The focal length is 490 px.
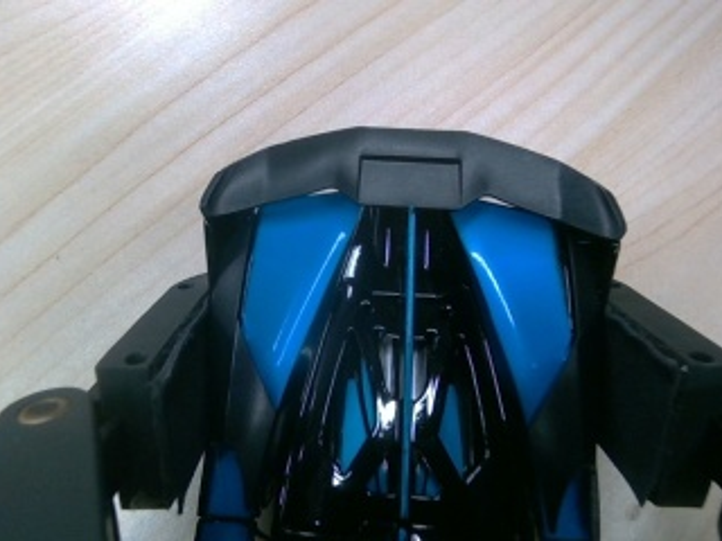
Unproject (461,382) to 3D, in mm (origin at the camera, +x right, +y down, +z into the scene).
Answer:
(15, 17, 74)

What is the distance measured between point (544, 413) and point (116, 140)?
114 millimetres

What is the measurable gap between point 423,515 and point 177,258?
0.076 meters

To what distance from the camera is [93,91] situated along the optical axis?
124 millimetres

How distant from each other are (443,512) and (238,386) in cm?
3.6

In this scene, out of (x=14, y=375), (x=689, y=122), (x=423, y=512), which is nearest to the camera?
(x=423, y=512)

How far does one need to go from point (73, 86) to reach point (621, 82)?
0.470 feet

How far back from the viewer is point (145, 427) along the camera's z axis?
0.064 metres

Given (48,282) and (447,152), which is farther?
(48,282)

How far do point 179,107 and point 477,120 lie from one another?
7.6 cm

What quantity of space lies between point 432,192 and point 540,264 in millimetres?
20

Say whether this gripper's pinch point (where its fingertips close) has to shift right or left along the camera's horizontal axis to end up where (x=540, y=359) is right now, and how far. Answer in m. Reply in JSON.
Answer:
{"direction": "right", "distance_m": 0.021}

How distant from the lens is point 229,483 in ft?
0.241

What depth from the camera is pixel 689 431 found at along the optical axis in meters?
0.064

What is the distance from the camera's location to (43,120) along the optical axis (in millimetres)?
121

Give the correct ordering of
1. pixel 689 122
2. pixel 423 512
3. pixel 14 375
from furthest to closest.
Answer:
pixel 689 122 → pixel 14 375 → pixel 423 512

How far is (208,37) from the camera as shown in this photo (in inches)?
5.13

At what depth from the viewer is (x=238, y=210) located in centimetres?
7.6

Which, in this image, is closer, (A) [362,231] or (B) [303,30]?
(A) [362,231]

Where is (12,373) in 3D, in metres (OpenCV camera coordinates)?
(-0.076, 0.022, 0.104)

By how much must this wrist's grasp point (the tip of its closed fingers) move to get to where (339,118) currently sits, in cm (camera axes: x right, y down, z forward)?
(-1.1, -4.6, 1.0)

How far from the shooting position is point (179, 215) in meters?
0.115

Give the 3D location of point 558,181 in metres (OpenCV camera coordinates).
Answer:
(0.030, -0.014, 0.076)

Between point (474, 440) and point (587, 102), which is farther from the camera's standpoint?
point (587, 102)

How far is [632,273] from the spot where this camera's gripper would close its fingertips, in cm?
5.7

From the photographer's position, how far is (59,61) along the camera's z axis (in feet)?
0.415

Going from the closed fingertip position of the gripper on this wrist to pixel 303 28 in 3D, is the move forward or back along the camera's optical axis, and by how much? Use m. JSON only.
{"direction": "forward", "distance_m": 0.018}
